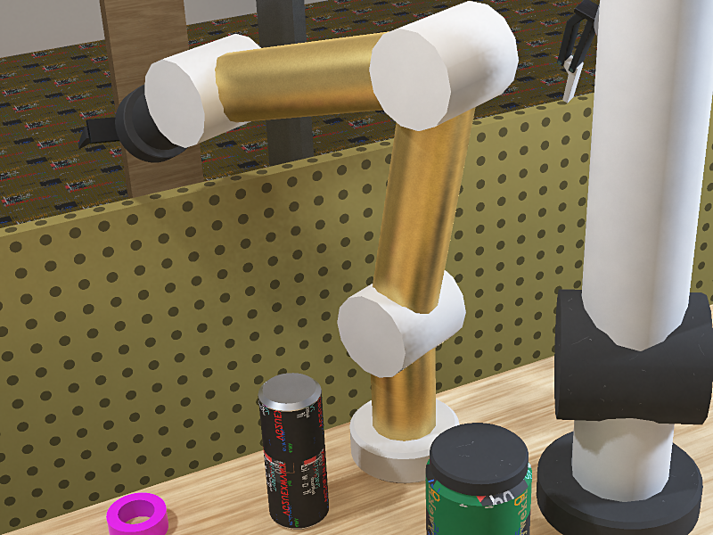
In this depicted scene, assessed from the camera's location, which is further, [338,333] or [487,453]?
[338,333]

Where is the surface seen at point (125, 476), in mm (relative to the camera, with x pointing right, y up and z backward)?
(-270, -244, -1369)

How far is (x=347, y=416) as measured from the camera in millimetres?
1483

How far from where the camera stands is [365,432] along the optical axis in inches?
42.81

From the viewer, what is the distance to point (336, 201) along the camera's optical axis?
133.9 cm

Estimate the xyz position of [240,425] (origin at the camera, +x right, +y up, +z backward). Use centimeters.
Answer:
(-14.0, -19.0, -141.3)

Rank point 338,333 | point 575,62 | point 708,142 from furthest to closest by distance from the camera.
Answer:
point 708,142
point 338,333
point 575,62

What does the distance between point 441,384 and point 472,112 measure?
0.68 metres

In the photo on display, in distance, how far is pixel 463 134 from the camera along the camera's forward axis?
2.986 ft

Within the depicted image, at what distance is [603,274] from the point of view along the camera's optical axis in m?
0.90

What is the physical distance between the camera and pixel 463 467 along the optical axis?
0.90 m

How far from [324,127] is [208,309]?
295.5 cm

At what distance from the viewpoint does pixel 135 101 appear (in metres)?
1.13

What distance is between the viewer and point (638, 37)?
796 millimetres

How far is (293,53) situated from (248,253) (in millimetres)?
404

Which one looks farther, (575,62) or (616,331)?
(575,62)

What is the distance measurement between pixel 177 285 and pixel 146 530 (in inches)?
13.87

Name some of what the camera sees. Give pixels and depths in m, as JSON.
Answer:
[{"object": "can", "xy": [294, 450], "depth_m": 0.979}]
